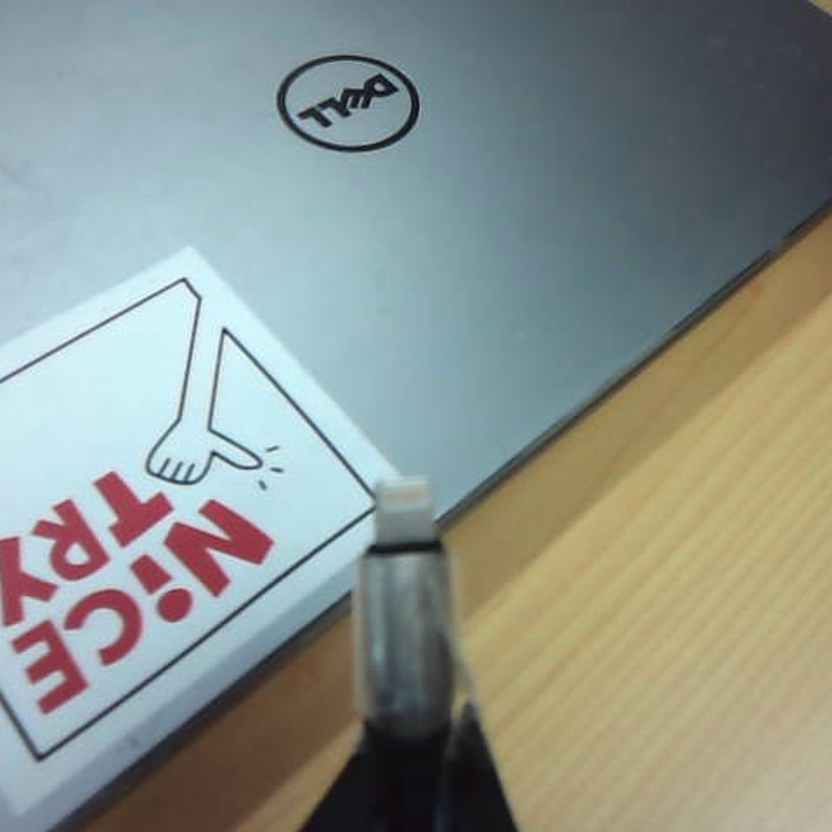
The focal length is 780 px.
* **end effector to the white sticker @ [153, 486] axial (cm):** 7
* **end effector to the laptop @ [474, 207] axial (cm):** 15
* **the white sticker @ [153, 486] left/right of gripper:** left
